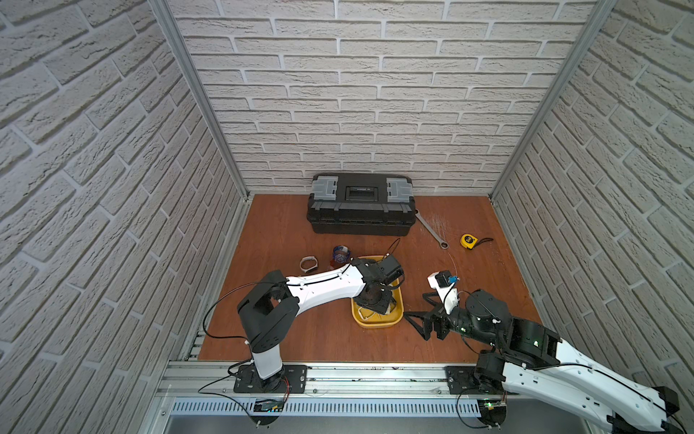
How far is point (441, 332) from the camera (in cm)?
58.9
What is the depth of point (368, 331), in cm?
84.8
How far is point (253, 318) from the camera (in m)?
0.474
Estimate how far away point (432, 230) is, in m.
1.099
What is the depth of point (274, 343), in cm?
47.9
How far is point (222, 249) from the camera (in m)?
1.089
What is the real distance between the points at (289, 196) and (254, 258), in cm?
34.8
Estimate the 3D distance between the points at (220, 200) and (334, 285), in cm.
76.4
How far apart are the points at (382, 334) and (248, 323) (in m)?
0.500
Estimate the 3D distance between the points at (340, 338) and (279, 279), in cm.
45.4
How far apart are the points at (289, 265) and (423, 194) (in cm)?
70.4
